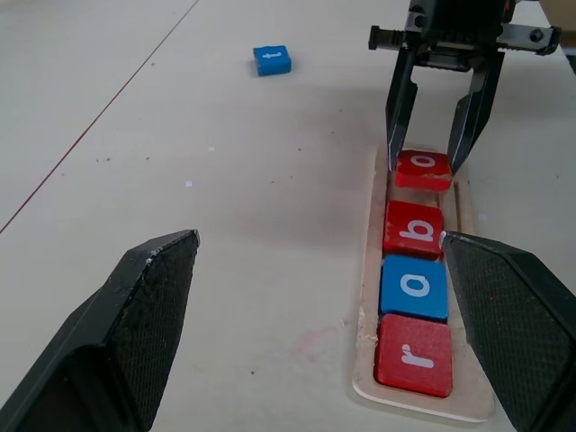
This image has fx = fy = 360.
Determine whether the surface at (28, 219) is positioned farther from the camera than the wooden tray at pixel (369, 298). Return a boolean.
True
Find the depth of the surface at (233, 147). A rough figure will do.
Around 25 centimeters.
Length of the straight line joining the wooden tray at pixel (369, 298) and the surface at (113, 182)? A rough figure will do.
Around 18 centimeters.
